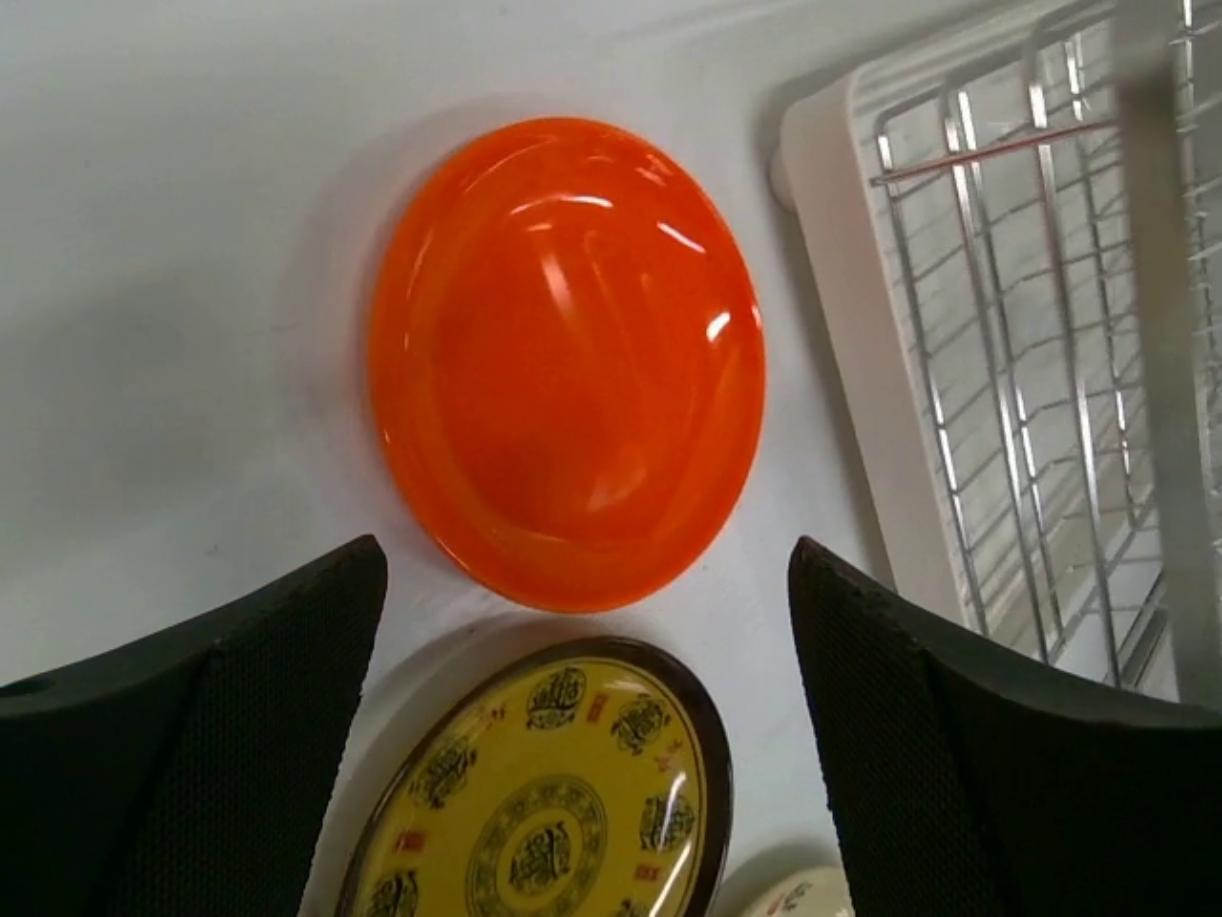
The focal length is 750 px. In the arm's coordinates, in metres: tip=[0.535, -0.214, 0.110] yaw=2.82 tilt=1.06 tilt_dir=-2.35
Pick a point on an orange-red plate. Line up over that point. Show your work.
Orange-red plate: pixel (569, 365)
Going straight down, the gripper lands at: (433, 529)
Offset right in the image ≈ 0.049 m
Offset up in the image ≈ 0.050 m
Image right, in the arm's axes = (cos(yaw), sin(yaw)) = (cos(2.82), sin(2.82)) = (-0.949, 0.316)
Image up, in the arm's axes = (-sin(yaw), cos(yaw)) = (-0.316, -0.949)
Move = offset right · image right + offset up · image up = 0.049 · (-0.949, 0.316) + 0.050 · (-0.316, -0.949) = (-0.062, -0.032) m
New position = tip + move = (0.535, -0.214) + (-0.062, -0.032) = (0.473, -0.246) m
Distance to move = √((-0.062)² + (-0.032)²) = 0.070 m
Lined up before the move (within 0.02 m)? 0.070 ≥ 0.02, so no
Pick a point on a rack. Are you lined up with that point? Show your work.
Rack: pixel (1032, 344)
Going straight down, the gripper lands at: (433, 529)
Offset right in the image ≈ 0.337 m
Offset up in the image ≈ 0.087 m
Image right, in the arm's axes = (cos(yaw), sin(yaw)) = (cos(2.82), sin(2.82)) = (-0.949, 0.316)
Image up, in the arm's axes = (-sin(yaw), cos(yaw)) = (-0.316, -0.949)
Move = offset right · image right + offset up · image up = 0.337 · (-0.949, 0.316) + 0.087 · (-0.316, -0.949) = (-0.347, 0.024) m
New position = tip + move = (0.535, -0.214) + (-0.347, 0.024) = (0.188, -0.190) m
Distance to move = √((-0.347)² + 0.024²) = 0.348 m
Lined up (within 0.02 m)? 0.348 ≥ 0.02, so no
